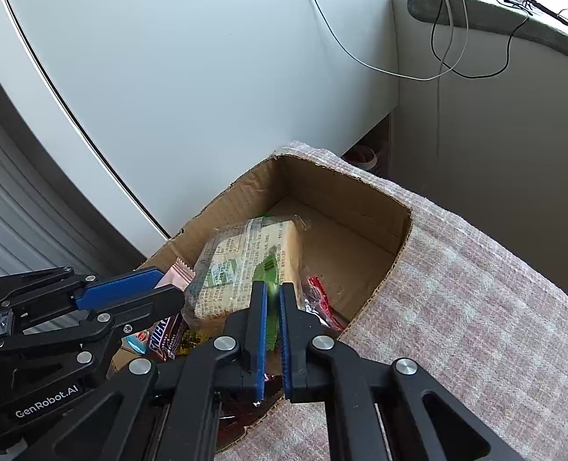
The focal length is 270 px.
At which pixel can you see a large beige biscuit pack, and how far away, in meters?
[241,260], 0.212 meters

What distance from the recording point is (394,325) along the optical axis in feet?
0.682

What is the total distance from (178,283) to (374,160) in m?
0.620

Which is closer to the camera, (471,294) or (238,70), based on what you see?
(471,294)

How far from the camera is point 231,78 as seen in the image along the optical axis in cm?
28.6

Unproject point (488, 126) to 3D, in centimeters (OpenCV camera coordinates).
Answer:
(44.5, -21.7, 42.5)

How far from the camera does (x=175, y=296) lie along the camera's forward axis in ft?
0.450

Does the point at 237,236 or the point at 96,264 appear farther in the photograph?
the point at 96,264

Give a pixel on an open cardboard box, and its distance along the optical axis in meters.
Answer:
[355,203], 0.250 meters

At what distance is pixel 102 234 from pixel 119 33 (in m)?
0.329

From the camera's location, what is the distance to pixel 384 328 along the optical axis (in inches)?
8.24

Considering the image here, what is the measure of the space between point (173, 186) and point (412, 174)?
2.166ft

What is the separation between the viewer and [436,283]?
0.217 m

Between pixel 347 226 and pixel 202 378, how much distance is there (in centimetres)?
23.2

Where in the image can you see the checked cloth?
(486, 317)

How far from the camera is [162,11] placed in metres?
0.184

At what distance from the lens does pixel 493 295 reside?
0.193 metres

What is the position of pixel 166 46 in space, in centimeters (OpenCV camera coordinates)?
(-11.9, -19.1, 21.2)

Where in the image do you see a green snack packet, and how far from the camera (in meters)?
(269, 269), 0.135 meters

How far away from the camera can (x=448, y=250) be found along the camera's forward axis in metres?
0.232

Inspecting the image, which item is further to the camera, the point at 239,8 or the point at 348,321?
the point at 239,8
